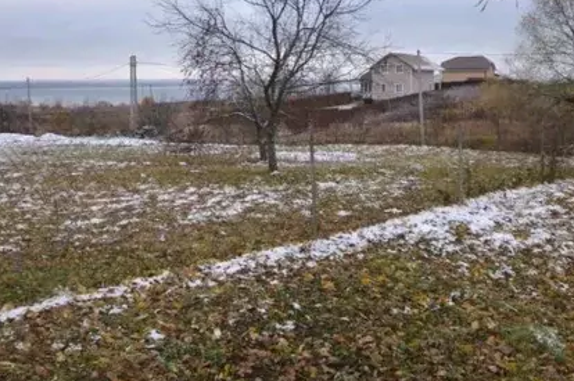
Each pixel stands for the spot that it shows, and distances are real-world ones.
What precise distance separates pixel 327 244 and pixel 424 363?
8.01 feet

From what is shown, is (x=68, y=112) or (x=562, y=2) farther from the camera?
(x=68, y=112)

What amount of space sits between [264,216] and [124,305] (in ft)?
13.9

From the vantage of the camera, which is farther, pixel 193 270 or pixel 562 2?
pixel 562 2

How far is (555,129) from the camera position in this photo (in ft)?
48.2

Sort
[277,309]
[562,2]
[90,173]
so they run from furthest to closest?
[562,2] → [90,173] → [277,309]

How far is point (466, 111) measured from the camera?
2619 cm

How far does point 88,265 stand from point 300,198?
447 centimetres

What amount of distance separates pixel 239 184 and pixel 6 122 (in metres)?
21.8

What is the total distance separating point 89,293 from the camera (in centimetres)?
582

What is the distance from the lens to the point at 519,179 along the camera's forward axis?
39.7ft

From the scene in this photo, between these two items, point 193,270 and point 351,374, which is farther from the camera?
point 193,270

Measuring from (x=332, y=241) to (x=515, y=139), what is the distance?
14892 millimetres

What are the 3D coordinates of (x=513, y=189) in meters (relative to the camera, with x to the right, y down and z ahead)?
(4.06, -0.06, 10.66)

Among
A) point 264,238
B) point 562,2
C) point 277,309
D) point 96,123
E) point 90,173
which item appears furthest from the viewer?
point 96,123

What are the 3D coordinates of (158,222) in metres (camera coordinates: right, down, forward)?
(-1.85, 0.41, 9.24)

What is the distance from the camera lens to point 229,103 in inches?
630

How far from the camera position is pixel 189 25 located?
1524cm

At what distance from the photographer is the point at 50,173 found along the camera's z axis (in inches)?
580

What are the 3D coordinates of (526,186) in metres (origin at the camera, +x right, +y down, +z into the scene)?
(4.46, -0.11, 11.07)

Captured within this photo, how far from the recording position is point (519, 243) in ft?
24.1

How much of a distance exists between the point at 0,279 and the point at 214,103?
34.1 feet

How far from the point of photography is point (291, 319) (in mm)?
5202
